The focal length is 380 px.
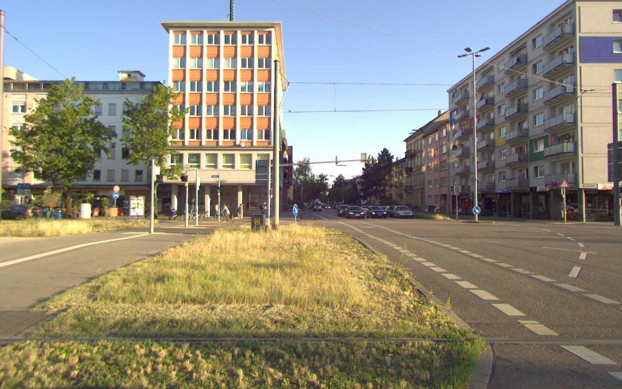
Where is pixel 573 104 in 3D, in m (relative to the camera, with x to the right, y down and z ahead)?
(25.26, -8.37, 37.74)

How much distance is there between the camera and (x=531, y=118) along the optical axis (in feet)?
146

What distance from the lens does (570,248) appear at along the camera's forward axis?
37.2ft

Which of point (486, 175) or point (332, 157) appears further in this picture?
point (486, 175)

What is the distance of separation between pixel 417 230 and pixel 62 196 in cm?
4110

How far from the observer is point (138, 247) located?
33.4 ft

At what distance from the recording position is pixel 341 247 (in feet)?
34.5

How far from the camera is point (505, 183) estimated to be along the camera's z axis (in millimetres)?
48280

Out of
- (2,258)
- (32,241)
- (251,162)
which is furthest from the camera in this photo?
(251,162)

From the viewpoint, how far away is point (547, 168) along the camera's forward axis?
4156 centimetres

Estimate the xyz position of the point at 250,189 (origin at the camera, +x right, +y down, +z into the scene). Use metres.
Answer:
(-8.41, -0.67, 51.46)

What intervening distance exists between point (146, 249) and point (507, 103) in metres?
50.3

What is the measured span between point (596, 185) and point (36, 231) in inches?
1890

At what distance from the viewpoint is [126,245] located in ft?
34.4

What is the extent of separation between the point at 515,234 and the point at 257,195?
38887 millimetres

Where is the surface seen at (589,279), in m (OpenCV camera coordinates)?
(5.07, 1.48, 7.21)

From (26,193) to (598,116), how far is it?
6822cm

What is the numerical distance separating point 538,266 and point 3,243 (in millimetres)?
13909

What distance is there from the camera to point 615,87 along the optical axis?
37725 mm

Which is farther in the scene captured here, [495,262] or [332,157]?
[332,157]

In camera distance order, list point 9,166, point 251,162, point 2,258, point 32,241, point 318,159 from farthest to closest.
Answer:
point 9,166 > point 251,162 > point 318,159 > point 32,241 > point 2,258

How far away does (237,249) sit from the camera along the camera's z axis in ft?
31.8

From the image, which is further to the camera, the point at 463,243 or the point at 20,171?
the point at 20,171
